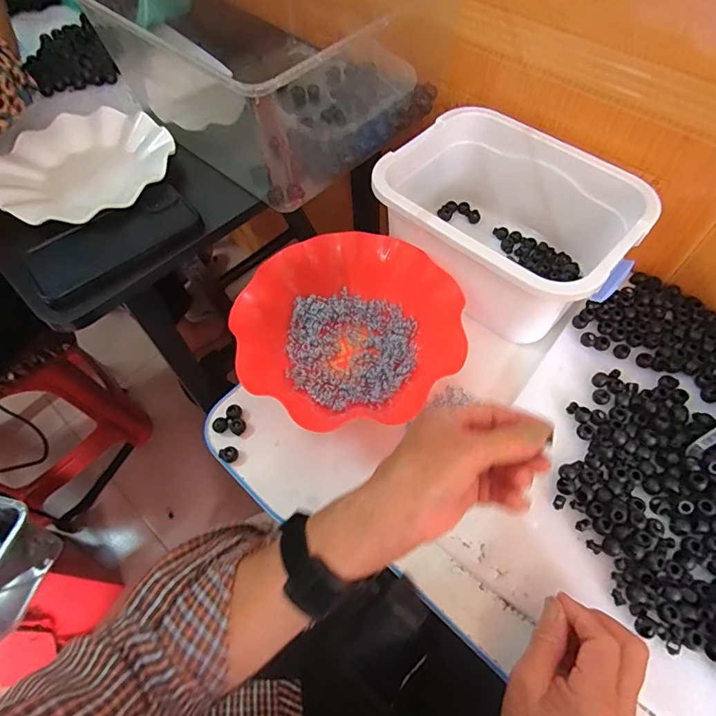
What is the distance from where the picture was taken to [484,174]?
581mm

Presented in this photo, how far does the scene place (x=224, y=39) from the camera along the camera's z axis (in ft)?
2.433

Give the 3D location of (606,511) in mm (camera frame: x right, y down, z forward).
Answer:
(213, 132, 395)

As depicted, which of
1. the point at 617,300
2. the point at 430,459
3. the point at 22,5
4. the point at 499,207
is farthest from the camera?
the point at 22,5

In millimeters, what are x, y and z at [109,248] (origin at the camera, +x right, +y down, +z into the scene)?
(-242, -107, 448)

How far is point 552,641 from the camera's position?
32.9 cm

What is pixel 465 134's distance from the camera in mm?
533

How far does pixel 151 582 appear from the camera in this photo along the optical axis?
315 mm

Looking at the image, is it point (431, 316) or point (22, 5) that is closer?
point (431, 316)

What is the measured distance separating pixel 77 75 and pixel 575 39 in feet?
1.950

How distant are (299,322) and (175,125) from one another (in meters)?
0.264

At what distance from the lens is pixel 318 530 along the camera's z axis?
0.297 meters

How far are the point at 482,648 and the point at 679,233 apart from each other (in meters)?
0.458

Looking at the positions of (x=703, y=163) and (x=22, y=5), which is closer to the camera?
(x=703, y=163)

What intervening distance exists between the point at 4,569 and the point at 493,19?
3.166ft

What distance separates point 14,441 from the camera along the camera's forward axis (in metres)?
1.206

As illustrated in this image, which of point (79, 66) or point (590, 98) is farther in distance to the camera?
point (79, 66)

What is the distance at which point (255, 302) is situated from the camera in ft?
1.597

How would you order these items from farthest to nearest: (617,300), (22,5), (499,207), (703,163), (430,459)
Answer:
(22,5), (499,207), (617,300), (703,163), (430,459)

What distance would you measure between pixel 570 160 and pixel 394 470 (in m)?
0.403

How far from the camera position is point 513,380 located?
1.593 feet

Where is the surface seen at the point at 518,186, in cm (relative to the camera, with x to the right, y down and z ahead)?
(19.6, -20.9, 56.3)

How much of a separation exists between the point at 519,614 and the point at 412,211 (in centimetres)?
36.8
